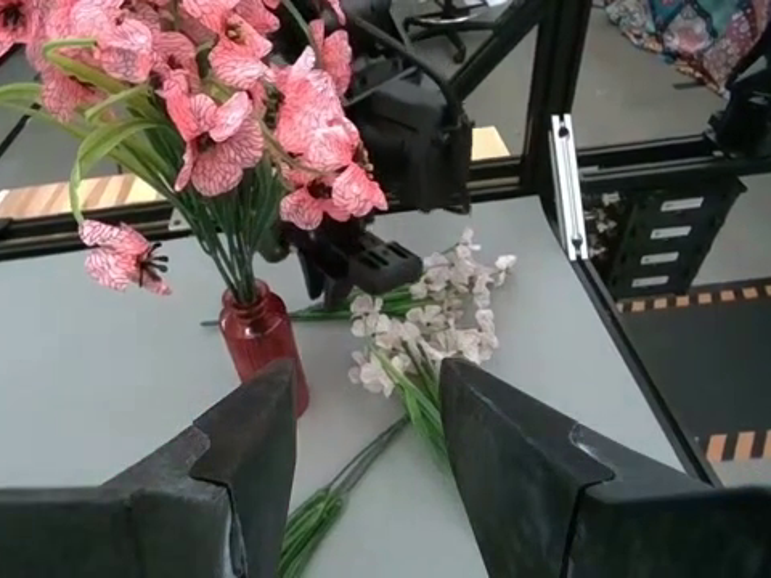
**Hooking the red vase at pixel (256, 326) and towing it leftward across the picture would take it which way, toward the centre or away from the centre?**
Away from the centre.

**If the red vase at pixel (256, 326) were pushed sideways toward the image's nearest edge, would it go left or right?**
Left.

